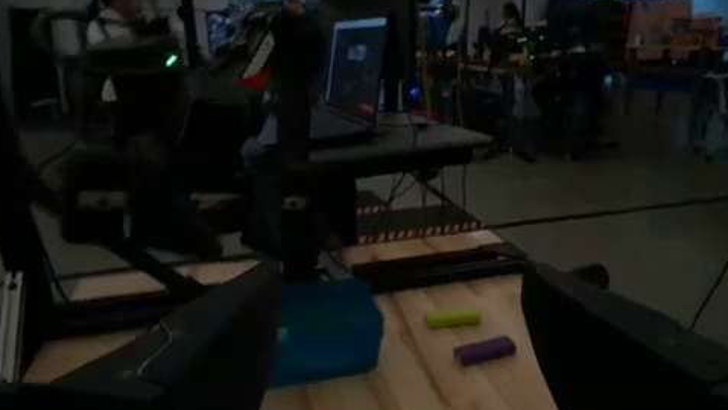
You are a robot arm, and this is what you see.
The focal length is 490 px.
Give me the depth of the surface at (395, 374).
0.6 m
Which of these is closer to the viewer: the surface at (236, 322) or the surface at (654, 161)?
the surface at (236, 322)
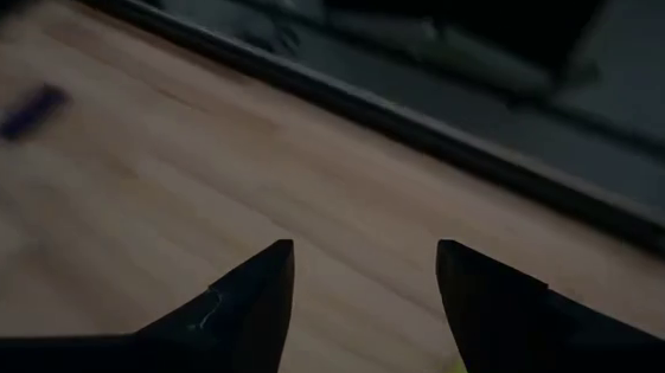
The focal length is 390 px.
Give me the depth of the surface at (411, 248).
0.3 m
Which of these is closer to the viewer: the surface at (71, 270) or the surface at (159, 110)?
the surface at (71, 270)
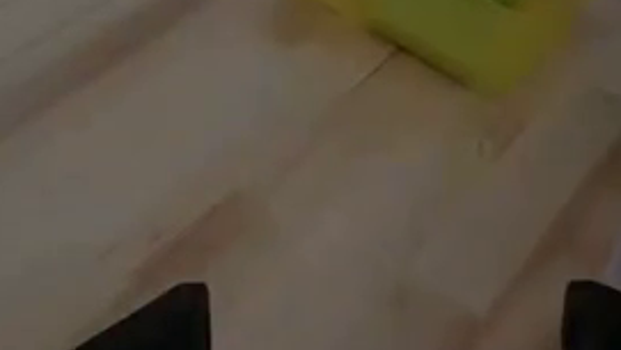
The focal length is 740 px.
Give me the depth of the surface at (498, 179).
0.4 m
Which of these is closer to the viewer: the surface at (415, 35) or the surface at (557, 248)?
the surface at (557, 248)
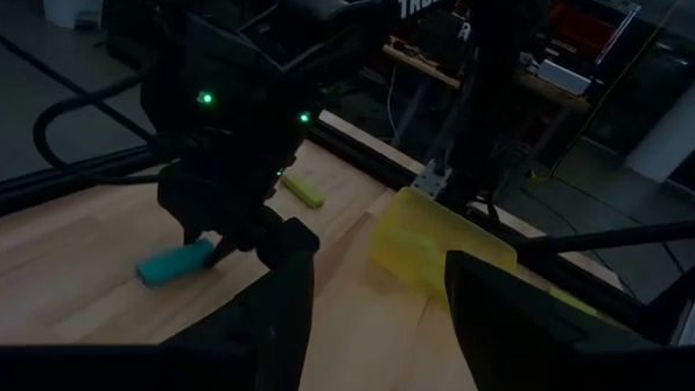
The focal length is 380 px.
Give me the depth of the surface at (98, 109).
2.0 m
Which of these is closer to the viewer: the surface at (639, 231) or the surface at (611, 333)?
the surface at (611, 333)
